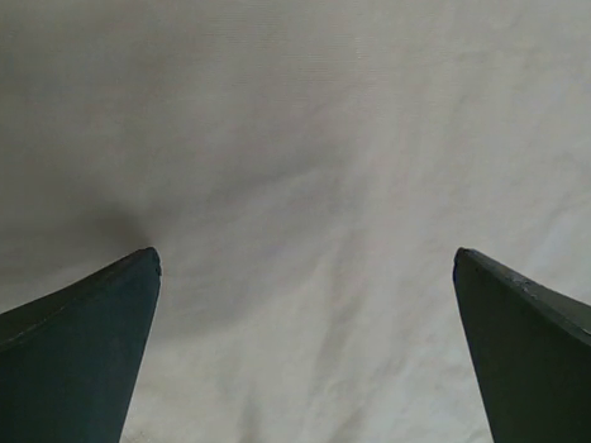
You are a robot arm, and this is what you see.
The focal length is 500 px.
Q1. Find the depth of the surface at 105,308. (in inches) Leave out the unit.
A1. 4.5

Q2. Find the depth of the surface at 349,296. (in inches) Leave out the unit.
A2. 8.0

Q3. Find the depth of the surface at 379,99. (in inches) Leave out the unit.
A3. 6.8

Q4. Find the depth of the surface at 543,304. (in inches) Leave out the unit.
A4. 3.9

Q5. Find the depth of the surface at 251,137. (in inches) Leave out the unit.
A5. 6.1

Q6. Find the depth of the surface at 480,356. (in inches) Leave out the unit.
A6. 5.1

